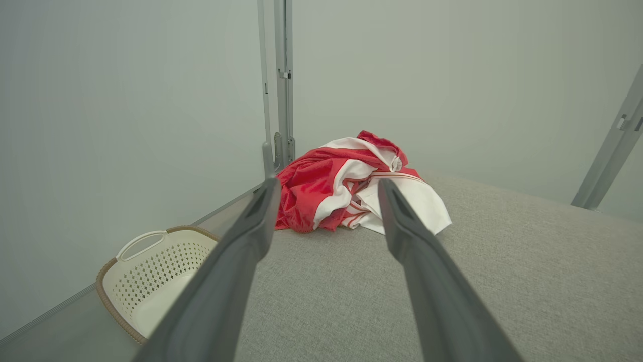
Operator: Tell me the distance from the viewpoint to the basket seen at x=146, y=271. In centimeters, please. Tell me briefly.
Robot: Approximately 61.0 cm.
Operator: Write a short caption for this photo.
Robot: Gripper facing crumpled fabric
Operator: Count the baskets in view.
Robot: One
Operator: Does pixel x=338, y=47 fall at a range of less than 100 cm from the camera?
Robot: Yes.
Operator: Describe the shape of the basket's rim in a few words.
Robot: Rounded, roughly oval
